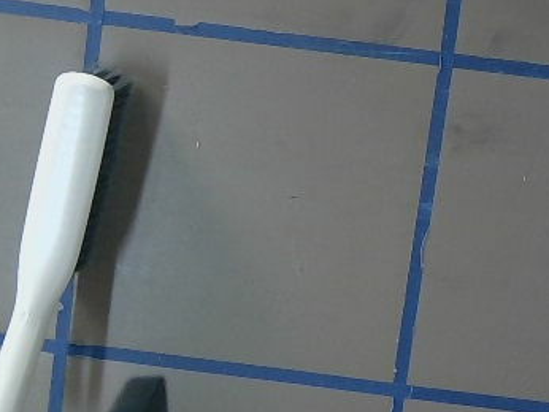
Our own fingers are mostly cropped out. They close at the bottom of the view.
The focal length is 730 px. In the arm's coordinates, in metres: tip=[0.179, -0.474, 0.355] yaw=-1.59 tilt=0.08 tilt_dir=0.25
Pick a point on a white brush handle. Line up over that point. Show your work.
White brush handle: pixel (67, 170)
Spot straight below the gripper: (363, 196)
Offset right in the image ≈ -0.187 m
Offset up in the image ≈ 0.026 m
Image right, in the arm's axes = (cos(yaw), sin(yaw)) = (cos(-1.59), sin(-1.59)) = (-0.019, -1.000)
Image up, in the arm's axes = (-sin(yaw), cos(yaw)) = (1.000, -0.019)
Move = offset right × image right + offset up × image up = -0.187 × (-0.019, -1.000) + 0.026 × (1.000, -0.019) = (0.030, 0.187) m
Target = tip + move = (0.179, -0.474) + (0.030, 0.187) = (0.209, -0.287) m
Length of the move = √(0.030² + 0.187²) = 0.189 m
Lined up already (within 0.02 m)? 0.189 ≥ 0.02, so no
